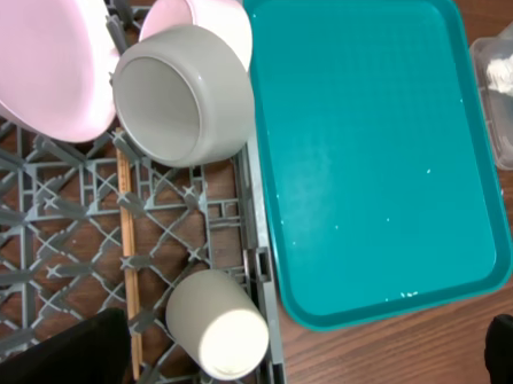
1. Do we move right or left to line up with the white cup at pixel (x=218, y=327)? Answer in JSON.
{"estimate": "left"}
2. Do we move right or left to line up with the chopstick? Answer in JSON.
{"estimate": "left"}
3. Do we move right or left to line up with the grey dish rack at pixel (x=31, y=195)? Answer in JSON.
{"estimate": "left"}
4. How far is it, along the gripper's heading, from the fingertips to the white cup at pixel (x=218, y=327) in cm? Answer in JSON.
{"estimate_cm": 13.7}
